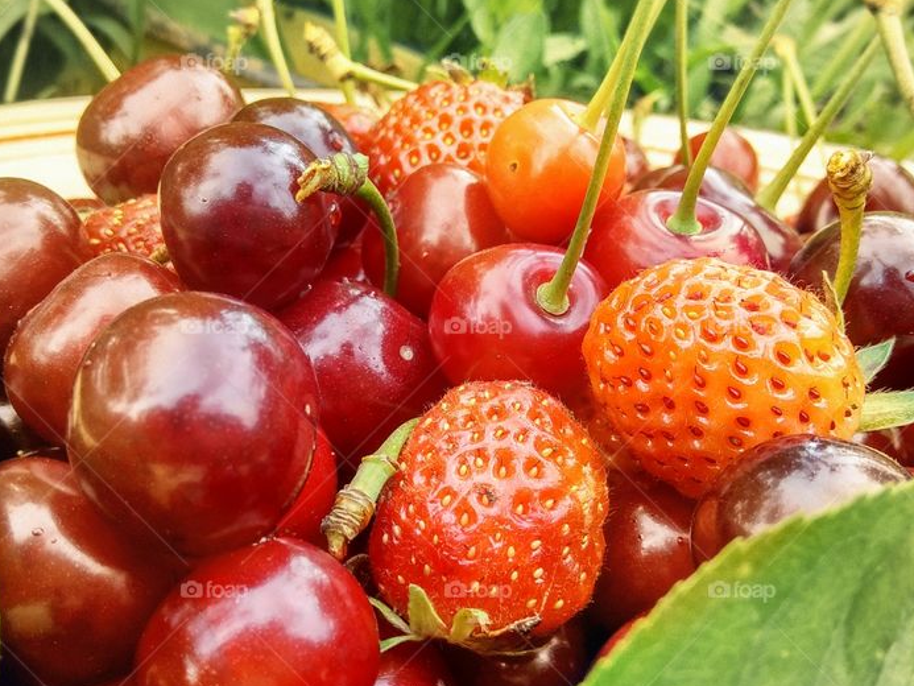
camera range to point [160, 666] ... 13 centimeters.
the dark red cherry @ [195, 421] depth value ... 12 centimeters.
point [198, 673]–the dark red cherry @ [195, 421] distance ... 2 centimeters.
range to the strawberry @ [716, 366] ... 14 centimeters.
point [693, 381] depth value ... 14 centimeters.
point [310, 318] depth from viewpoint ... 15 centimeters.
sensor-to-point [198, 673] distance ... 13 centimeters.
